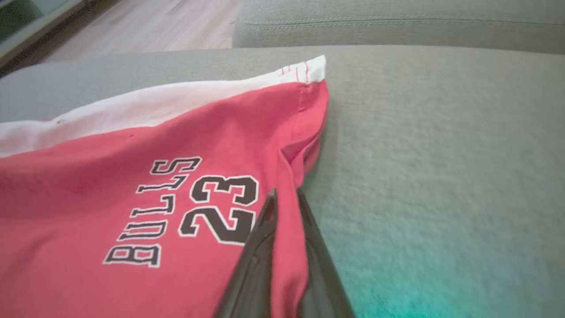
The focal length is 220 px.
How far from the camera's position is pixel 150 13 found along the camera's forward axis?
148.8 centimetres

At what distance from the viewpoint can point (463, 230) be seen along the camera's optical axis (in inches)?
3.30

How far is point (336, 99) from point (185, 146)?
3.80 inches

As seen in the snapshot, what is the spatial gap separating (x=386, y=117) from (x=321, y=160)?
0.157 ft

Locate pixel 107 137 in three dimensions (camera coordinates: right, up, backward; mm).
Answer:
(-110, 25, -133)

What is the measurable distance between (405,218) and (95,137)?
0.18 metres

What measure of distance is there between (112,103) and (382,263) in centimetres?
18.5

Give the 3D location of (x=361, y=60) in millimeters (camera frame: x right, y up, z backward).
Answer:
(61, 90, -166)

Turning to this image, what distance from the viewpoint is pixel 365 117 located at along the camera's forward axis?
0.13 meters

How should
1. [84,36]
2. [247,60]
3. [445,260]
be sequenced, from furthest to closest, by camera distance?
[84,36] → [247,60] → [445,260]

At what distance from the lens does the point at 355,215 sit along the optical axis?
0.09 m

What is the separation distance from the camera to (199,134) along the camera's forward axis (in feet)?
0.41

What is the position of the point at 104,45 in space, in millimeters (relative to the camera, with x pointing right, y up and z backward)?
(-1128, 835, -1325)

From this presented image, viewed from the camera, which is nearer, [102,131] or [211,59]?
[102,131]

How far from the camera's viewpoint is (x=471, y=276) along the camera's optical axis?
7.5 centimetres

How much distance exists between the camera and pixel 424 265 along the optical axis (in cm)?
8.0

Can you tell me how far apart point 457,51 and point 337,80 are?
9.5cm

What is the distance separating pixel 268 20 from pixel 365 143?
320mm

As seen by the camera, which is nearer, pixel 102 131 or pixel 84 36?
pixel 102 131

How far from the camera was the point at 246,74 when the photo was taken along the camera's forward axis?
18.1 centimetres

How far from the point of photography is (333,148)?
116 millimetres

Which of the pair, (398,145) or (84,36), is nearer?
(398,145)

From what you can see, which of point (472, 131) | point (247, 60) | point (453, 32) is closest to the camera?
point (472, 131)
